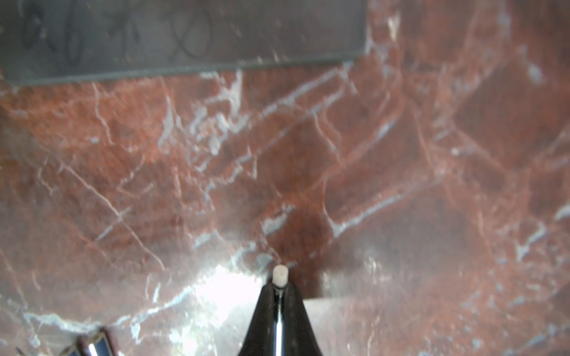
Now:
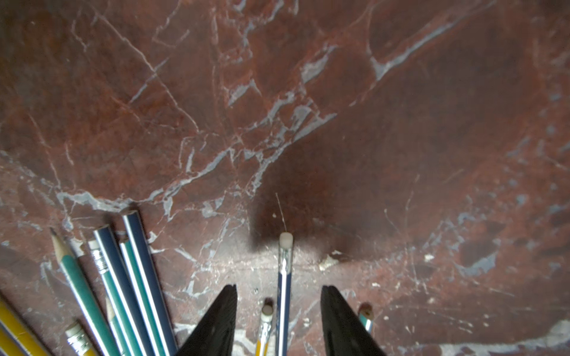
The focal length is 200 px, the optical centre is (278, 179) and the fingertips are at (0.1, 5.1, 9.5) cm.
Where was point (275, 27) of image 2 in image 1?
[235, 187]
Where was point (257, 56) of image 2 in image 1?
[219, 210]
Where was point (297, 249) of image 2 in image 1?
out of view
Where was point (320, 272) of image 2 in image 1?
out of view
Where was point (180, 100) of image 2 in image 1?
[145, 242]
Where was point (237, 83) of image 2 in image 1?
[200, 231]
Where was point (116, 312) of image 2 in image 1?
out of view
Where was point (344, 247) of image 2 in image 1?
out of view
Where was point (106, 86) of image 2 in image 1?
[72, 225]
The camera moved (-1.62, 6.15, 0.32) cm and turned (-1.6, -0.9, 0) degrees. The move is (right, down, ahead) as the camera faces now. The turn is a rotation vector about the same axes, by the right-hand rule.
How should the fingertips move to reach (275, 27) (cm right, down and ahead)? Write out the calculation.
Match in image 1: (235, 187)
Lens distortion: small
Corrected for the turn = (235, 187) rotated by (1.6, 0.9, 0) degrees = (238, 181)
Parallax in y = 181 − 27 = 154 px
Pixels from centre = 181 − 179 = 2 px
Depth = (focal length × move down − pixels from centre × move ahead) / parallax = (200 × 6.15 − 2 × 0.32) / 154 = (1230 − 0.64) / 154 = 1229.36 / 154 = 8.0 cm
Right of the camera ≈ -0.1 cm
Down from the camera ≈ -5.6 cm
Offset = (right, down, depth) − fingertips = (-0.1, -5.6, 8.0) − (0.1, 5.1, 9.5) = (-0.2, -10.7, -1.5) cm
Would the fingertips close on that exact spot? no
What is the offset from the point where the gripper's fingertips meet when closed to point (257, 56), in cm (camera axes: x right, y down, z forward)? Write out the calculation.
Match in image 1: (219, 210)
Lens distortion: small
Corrected for the turn = (219, 210) rotated by (1.6, 0.9, 0) degrees = (223, 204)
Parallax in y = 204 − 56 = 148 px
Pixels from centre = 204 − 179 = 25 px
Depth = (focal length × move down − pixels from centre × move ahead) / parallax = (200 × 6.15 − 25 × 0.32) / 148 = (1230 − 8) / 148 = 1222 / 148 = 8.3 cm
Right of the camera ≈ -0.9 cm
Down from the camera ≈ -4.7 cm
Offset = (right, down, depth) − fingertips = (-0.9, -4.7, 8.3) − (0.1, 5.1, 9.5) = (-1.0, -9.8, -1.2) cm
Would the fingertips close on that exact spot? no
